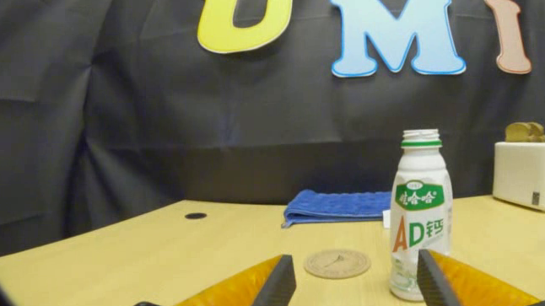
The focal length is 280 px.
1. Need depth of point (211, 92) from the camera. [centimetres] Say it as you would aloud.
seventy-four centimetres
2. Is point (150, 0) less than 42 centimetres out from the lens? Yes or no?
no
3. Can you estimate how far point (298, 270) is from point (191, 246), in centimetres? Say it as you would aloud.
twenty-three centimetres
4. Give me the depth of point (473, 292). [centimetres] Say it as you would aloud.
seven centimetres
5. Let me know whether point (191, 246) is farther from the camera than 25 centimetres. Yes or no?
yes
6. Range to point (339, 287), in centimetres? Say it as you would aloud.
thirty-one centimetres
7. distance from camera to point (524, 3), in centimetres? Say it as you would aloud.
forty-five centimetres
